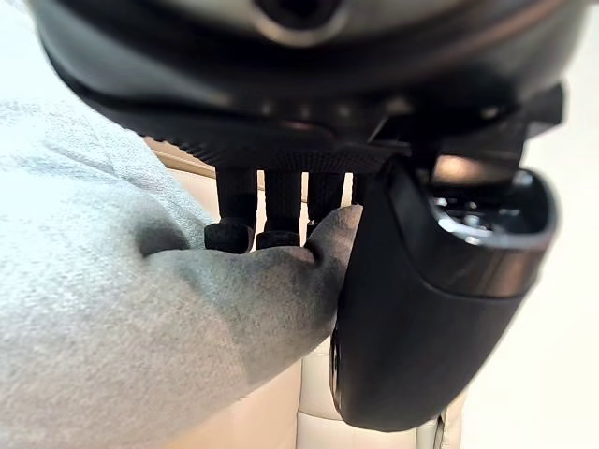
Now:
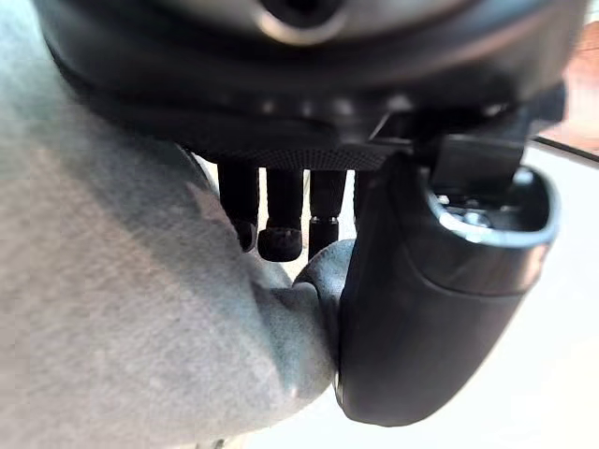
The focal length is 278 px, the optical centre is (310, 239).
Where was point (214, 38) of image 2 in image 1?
on the gripper
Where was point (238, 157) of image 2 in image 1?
on the gripper
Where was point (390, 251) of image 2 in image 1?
on the gripper
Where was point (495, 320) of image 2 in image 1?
on the gripper
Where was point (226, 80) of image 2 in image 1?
on the gripper
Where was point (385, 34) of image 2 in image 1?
on the gripper
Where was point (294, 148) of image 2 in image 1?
on the gripper
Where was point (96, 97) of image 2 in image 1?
on the gripper
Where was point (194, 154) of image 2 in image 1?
on the gripper
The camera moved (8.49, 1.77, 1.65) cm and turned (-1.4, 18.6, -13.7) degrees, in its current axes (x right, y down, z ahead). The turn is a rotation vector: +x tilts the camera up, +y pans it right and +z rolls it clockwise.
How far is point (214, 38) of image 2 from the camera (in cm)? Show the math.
In image 1: it moves with the camera, so can't triangulate
Depth by eye ≈ 3.8 cm
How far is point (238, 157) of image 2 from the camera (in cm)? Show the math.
In image 1: it moves with the camera, so can't triangulate
Depth by eye ≈ 6.8 cm
